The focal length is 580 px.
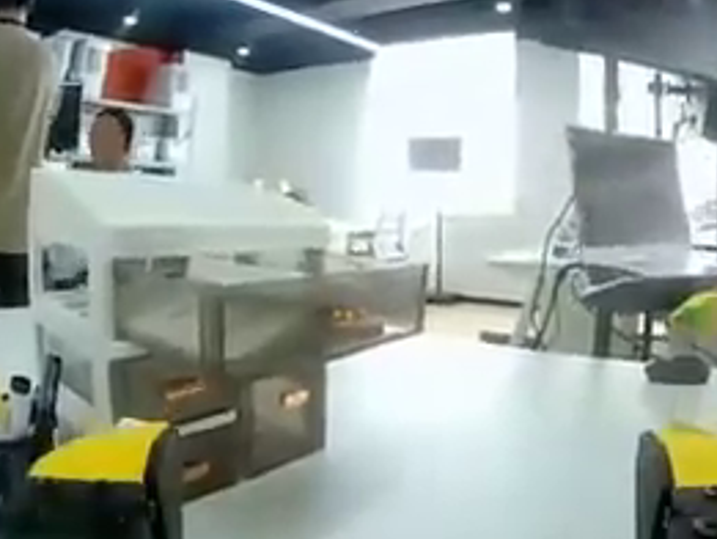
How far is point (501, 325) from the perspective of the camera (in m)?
4.41

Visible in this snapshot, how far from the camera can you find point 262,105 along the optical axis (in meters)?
5.85

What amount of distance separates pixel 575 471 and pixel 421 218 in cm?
489.8

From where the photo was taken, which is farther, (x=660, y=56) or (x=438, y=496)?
(x=660, y=56)

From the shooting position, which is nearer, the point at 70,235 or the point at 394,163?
the point at 70,235

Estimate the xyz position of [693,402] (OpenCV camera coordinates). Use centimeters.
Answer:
(40.7, 18.4, 62.6)

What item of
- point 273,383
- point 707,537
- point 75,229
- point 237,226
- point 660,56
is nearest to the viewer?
point 707,537

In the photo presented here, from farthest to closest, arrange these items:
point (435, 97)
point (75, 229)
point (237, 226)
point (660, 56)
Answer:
1. point (435, 97)
2. point (660, 56)
3. point (237, 226)
4. point (75, 229)

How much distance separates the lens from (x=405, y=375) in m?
0.80

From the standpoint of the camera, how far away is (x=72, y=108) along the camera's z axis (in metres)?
2.57

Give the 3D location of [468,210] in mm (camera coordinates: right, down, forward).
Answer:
(988, -522, 5148)

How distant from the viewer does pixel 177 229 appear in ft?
1.27

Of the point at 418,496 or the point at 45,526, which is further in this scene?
the point at 418,496

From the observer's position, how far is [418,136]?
525.8cm

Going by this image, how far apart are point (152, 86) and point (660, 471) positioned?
578.5 cm

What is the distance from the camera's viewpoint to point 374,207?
18.054 ft

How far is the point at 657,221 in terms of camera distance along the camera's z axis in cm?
100.4

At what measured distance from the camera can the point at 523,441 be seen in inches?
22.17

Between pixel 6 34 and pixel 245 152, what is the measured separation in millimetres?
4560

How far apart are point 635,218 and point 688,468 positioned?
100.1cm

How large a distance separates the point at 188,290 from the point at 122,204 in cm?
13.2

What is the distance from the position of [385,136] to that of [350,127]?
363 millimetres

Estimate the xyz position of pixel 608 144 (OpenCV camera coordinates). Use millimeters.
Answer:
(453, -216, 965)
